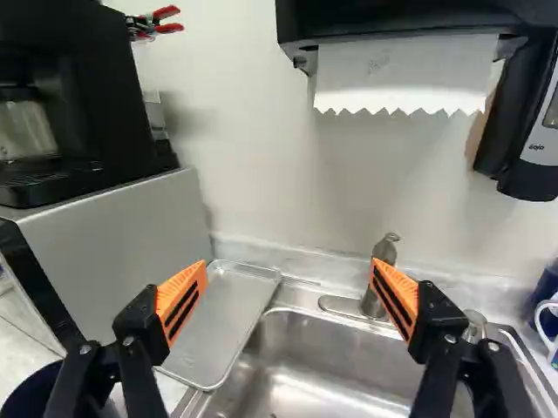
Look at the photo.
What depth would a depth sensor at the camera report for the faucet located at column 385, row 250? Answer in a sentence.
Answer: The picture puts the faucet located at column 385, row 250 at a depth of 0.423 m.
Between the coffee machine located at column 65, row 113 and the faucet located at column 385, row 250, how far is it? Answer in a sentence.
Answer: In the real scene, the faucet located at column 385, row 250 and the coffee machine located at column 65, row 113 are separated by 0.604 m, point to point.
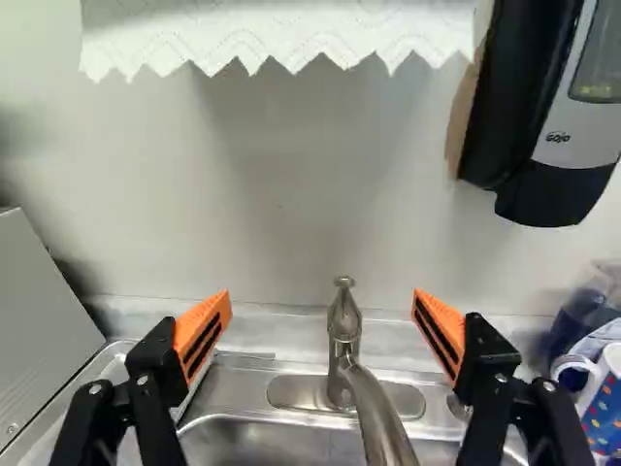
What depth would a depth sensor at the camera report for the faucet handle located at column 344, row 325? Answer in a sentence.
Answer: The picture puts the faucet handle located at column 344, row 325 at a depth of 0.298 m.
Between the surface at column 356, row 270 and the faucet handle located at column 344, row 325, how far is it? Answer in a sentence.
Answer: In the real scene, the faucet handle located at column 344, row 325 and the surface at column 356, row 270 are separated by 0.118 m, point to point.
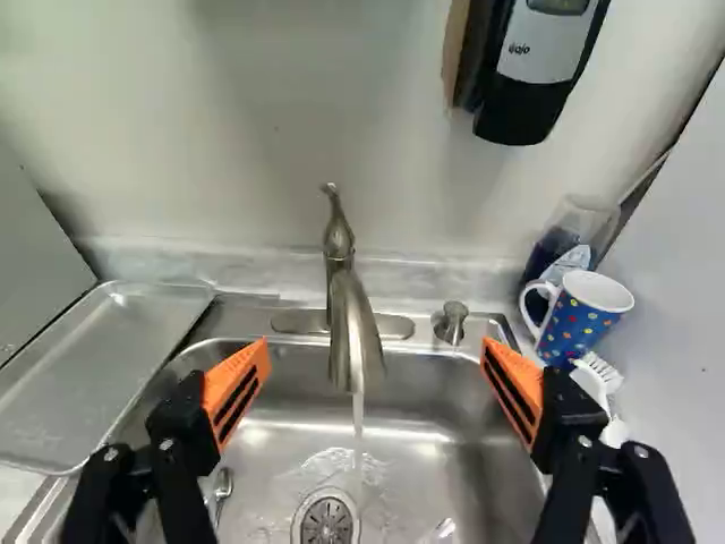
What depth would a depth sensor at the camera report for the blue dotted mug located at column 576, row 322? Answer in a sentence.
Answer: The picture puts the blue dotted mug located at column 576, row 322 at a depth of 0.380 m.
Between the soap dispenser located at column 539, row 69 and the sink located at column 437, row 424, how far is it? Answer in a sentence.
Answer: In the real scene, the sink located at column 437, row 424 and the soap dispenser located at column 539, row 69 are separated by 0.556 m, point to point.
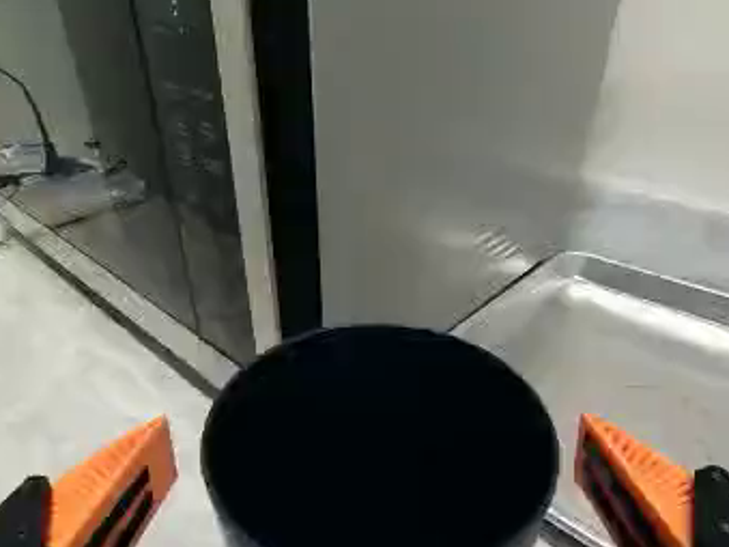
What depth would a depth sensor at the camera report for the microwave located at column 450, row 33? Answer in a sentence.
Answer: The picture puts the microwave located at column 450, row 33 at a depth of 0.271 m.
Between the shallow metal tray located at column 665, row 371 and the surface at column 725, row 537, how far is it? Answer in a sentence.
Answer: In the real scene, the surface at column 725, row 537 and the shallow metal tray located at column 665, row 371 are separated by 0.342 m, point to point.
